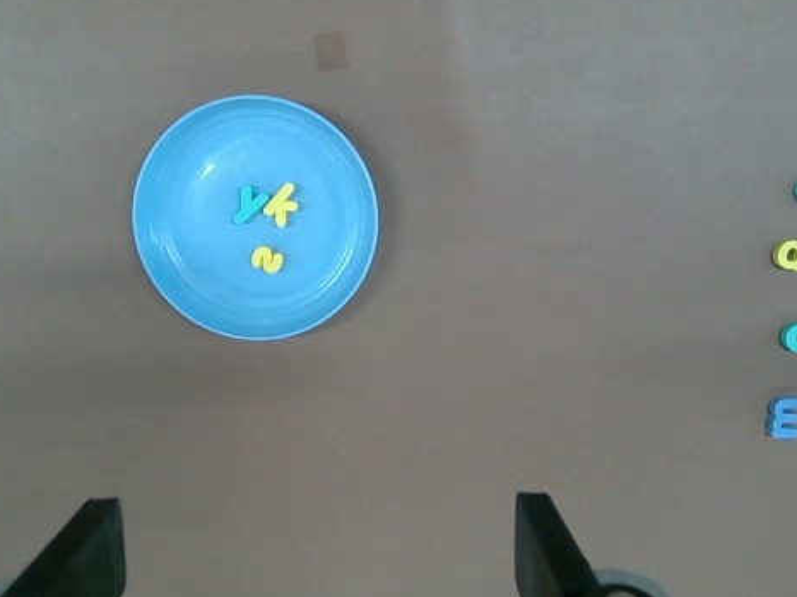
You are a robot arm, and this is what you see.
The blue plate seen at (200, 231): lateral and vertical shift needed to align the TCP?
Options: right: 12.6 cm; up: 4.9 cm | right: 12.6 cm; down: 4.9 cm | left: 12.6 cm; up: 4.9 cm | left: 12.6 cm; down: 4.9 cm
=> left: 12.6 cm; up: 4.9 cm
Robot, how far forward along the approach axis is the blue plate seen at (200, 231) from your fingertips?
Options: 39.2 cm | 71.4 cm
=> 39.2 cm
